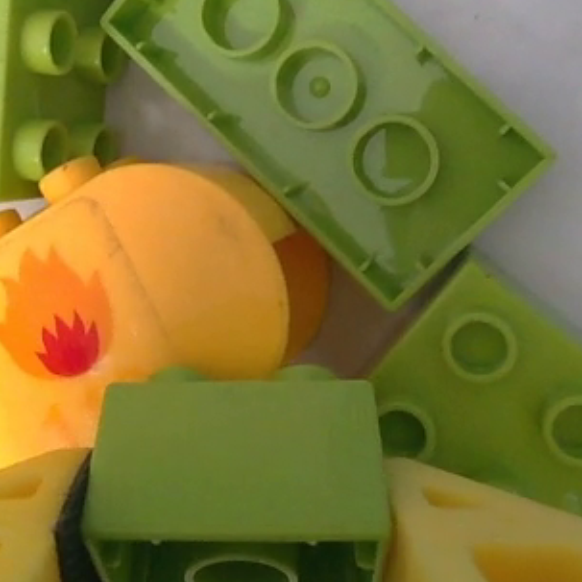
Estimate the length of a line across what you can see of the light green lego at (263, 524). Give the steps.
Physical span: about 3.0 cm
Edges: (83, 524), (388, 524)
Span in the image = 388 - 83 = 305 px
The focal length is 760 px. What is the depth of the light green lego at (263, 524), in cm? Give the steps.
Distance = focal length * physical span / span in the image = 760 * 3.0 / 305 = 7.5 cm
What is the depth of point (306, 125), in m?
0.115
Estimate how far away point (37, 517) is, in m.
0.074
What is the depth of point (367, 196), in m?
0.112
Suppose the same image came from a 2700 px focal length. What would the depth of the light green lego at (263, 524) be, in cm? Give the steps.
Distance = focal length * physical span / span in the image = 2700 * 3.0 / 305 = 26.6 cm
